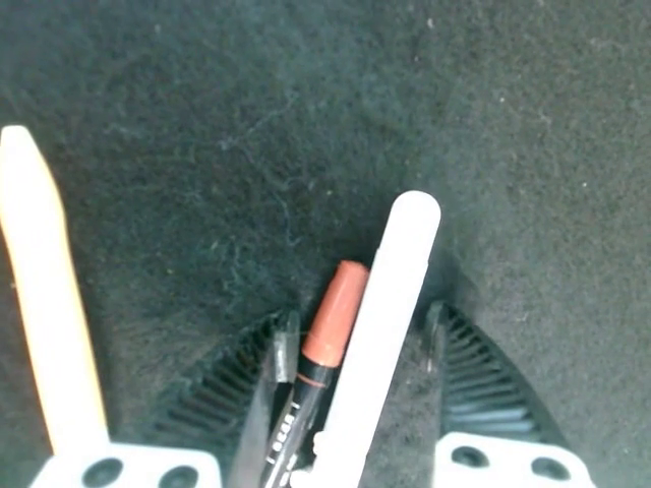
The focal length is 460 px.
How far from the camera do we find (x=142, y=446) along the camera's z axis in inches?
3.07

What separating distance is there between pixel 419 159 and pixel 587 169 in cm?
5.4

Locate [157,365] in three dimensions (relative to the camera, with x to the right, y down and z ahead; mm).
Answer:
(-48, 37, 132)

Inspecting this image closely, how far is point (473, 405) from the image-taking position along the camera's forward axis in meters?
0.089

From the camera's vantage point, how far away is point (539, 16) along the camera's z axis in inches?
5.12

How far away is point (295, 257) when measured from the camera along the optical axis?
5.22 inches

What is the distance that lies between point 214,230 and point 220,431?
2.26 inches

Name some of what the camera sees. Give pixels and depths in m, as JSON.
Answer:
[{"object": "pale orange stick", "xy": [42, 305], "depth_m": 0.119}, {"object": "white stick", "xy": [393, 291], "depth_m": 0.122}, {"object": "red-capped pen", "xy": [328, 323], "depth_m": 0.126}]

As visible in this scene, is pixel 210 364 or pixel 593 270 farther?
pixel 593 270

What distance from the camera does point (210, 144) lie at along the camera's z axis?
0.123m

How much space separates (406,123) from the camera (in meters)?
0.130

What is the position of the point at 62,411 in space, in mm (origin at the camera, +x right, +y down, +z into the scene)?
(-70, 46, 124)

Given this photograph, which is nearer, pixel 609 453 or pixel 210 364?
pixel 210 364

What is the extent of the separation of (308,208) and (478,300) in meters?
0.060

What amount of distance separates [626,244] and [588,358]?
39 millimetres

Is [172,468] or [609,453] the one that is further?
[609,453]

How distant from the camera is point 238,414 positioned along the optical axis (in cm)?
9.0

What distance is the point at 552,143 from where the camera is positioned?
0.451ft
